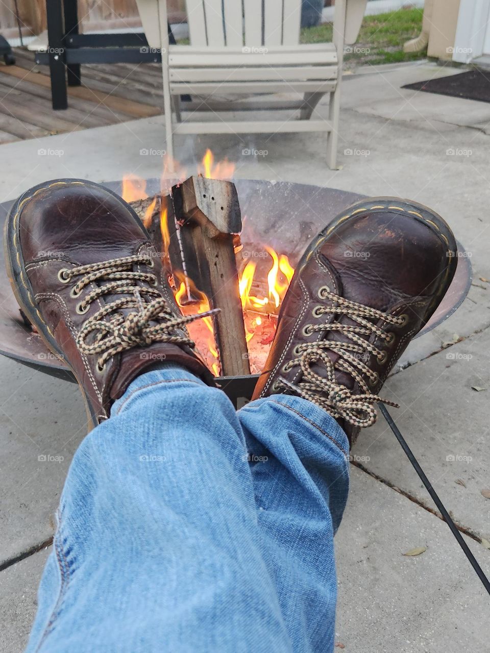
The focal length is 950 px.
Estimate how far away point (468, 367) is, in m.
1.186
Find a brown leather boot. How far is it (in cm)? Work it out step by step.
Pixel: (359, 307)
Edge pixels: (304, 397), (420, 205)
Apparent size = sqrt((420 - 304)**2 + (397 - 205)**2) = 224 px
Physical size ~ 21.5 cm
Distance = focal length * physical size / apparent size = 950 * 21.5 / 224 = 91.2 cm
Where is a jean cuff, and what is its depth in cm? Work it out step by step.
Pixel: (155, 380)
Edge pixels: (111, 407), (187, 370)
Apparent size = sqrt((187 - 111)**2 + (407 - 370)**2) = 85 px
Physical size ~ 6.9 cm
Distance = focal length * physical size / apparent size = 950 * 6.9 / 85 = 77.1 cm
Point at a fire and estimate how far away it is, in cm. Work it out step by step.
Pixel: (247, 275)
Edge pixels: (165, 161), (265, 361)
Apparent size = sqrt((265 - 165)**2 + (361 - 161)**2) = 224 px
Physical size ~ 26.4 cm
Distance = focal length * physical size / apparent size = 950 * 26.4 / 224 = 112.0 cm
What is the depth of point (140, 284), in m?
0.899
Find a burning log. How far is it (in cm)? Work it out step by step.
Pixel: (205, 277)
Edge pixels: (176, 186), (261, 369)
Apparent size = sqrt((261 - 176)**2 + (369 - 186)**2) = 202 px
Physical size ~ 22.4 cm
Distance = focal length * physical size / apparent size = 950 * 22.4 / 202 = 105.3 cm
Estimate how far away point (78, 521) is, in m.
0.659
